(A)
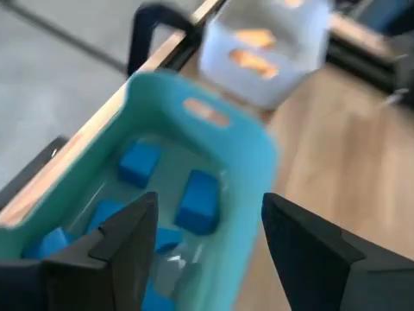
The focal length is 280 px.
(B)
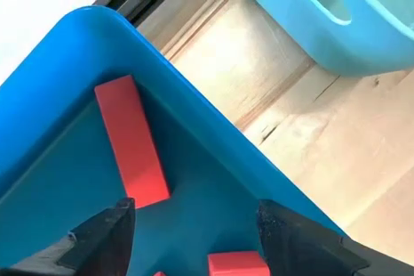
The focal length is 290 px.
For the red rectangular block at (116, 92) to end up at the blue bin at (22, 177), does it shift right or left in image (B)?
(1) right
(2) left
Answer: 2
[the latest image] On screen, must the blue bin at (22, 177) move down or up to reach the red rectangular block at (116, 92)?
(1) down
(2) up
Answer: 2
